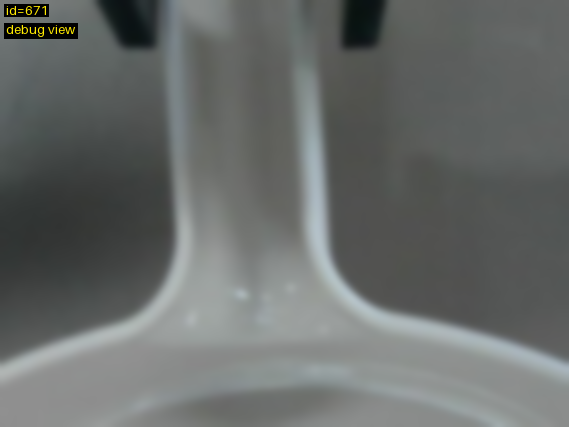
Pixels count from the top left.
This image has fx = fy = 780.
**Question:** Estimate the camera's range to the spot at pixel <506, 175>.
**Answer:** 0.220 metres.

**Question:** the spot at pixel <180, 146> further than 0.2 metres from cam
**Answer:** No.

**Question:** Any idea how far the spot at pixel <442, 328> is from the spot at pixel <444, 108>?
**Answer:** 0.096 metres.

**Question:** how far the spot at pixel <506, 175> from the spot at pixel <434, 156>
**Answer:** 0.021 metres.

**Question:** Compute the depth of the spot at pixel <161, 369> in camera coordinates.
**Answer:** 0.183 metres.

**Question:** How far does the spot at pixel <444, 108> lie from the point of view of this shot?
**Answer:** 0.227 metres.

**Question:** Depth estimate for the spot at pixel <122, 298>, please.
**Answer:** 0.227 metres.

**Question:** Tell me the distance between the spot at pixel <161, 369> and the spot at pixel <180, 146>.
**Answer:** 0.057 metres.

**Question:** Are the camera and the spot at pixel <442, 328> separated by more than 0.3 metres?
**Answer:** No.

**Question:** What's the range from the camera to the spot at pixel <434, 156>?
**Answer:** 0.224 metres.

